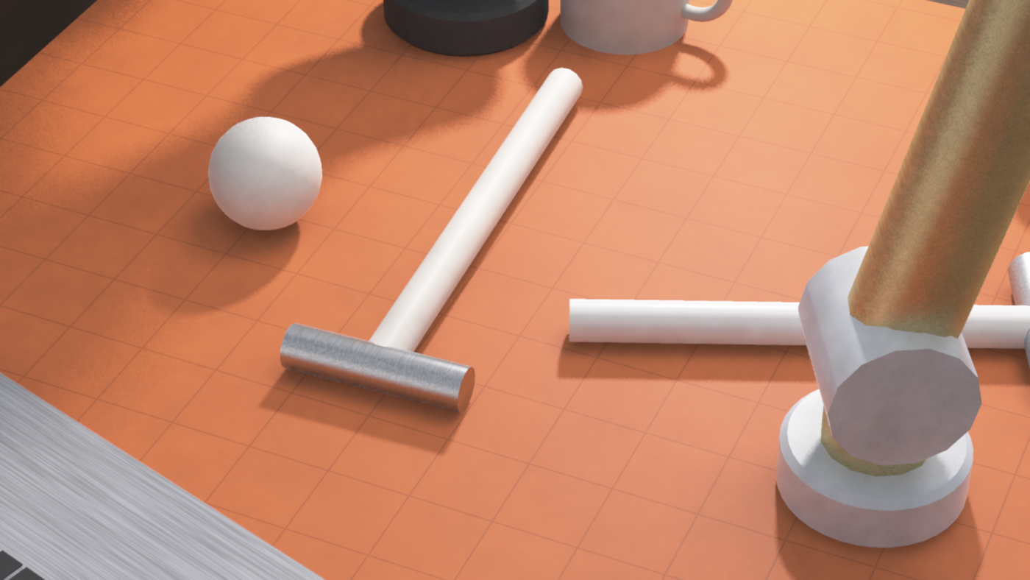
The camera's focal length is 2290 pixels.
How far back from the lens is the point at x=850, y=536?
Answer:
The image puts the point at x=850, y=536 at a depth of 1.21 meters.
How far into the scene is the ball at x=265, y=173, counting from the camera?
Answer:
The ball at x=265, y=173 is at a depth of 1.39 meters.
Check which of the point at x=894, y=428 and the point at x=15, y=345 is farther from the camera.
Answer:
Between the point at x=894, y=428 and the point at x=15, y=345, the greater distance from the camera belongs to the point at x=15, y=345.
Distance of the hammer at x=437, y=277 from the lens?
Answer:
Looking through the camera, the hammer at x=437, y=277 is about 1.36 meters away.
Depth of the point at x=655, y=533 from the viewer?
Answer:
The point at x=655, y=533 is at a depth of 1.22 meters.
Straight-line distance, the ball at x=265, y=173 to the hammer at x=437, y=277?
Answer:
The vector from the ball at x=265, y=173 to the hammer at x=437, y=277 has a length of 0.13 meters.
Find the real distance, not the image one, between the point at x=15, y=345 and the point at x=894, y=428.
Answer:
The point at x=894, y=428 lies at a distance from the point at x=15, y=345 of about 0.52 meters.
